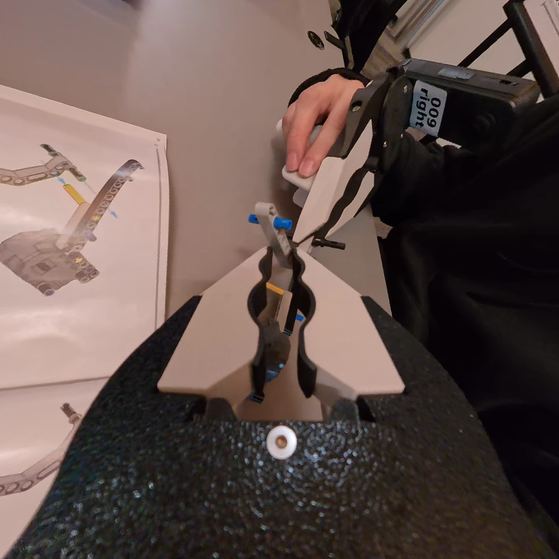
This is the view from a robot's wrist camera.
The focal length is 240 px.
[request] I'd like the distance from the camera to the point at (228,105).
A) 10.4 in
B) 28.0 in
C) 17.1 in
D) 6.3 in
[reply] A)
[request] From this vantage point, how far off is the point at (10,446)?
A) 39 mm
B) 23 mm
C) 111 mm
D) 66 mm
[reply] C)
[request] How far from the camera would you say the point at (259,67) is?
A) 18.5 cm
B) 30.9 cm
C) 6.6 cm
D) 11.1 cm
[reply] B)
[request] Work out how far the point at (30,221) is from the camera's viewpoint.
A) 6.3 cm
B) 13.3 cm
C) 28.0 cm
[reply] B)
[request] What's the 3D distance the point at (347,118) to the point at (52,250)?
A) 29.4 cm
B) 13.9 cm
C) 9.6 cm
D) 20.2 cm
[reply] D)
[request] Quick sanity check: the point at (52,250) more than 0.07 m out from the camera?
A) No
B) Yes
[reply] B)
